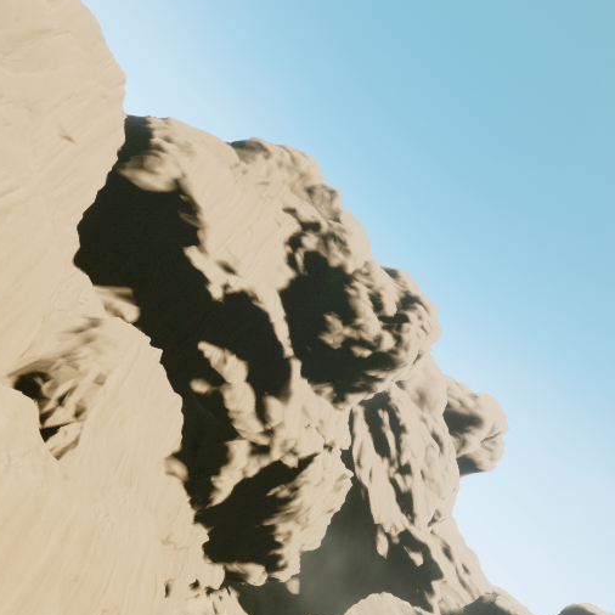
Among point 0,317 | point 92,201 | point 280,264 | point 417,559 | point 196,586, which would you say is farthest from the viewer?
point 417,559

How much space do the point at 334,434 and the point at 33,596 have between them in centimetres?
3169

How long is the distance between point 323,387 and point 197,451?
1406 centimetres

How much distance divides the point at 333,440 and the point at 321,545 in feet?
58.4

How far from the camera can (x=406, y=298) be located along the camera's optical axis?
4657cm

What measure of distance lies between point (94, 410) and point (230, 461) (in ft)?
52.9

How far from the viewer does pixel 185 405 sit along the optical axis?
34.1 meters

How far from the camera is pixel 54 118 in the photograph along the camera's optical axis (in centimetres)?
2455

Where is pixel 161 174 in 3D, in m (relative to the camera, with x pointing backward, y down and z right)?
(-32.39, -11.17, -12.32)

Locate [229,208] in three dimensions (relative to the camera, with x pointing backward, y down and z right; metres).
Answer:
(-36.14, -9.23, -7.32)

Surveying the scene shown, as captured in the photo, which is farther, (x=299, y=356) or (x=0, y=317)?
(x=299, y=356)

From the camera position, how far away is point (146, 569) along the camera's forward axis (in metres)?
17.1

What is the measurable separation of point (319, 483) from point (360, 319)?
16.3 m

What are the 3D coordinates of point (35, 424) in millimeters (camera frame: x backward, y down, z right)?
(-13316, 4129, -9553)

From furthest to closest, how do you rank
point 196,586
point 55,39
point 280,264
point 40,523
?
point 280,264 → point 196,586 → point 55,39 → point 40,523

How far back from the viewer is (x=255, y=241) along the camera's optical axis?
3925cm

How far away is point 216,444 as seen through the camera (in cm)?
3292

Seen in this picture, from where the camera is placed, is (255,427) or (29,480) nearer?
(29,480)

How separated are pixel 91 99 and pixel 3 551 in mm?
27467

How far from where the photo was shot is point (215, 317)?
3590 centimetres

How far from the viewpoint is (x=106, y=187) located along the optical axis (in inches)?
1254

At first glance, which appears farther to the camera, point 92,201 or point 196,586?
point 196,586

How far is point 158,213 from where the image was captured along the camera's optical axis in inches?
1311
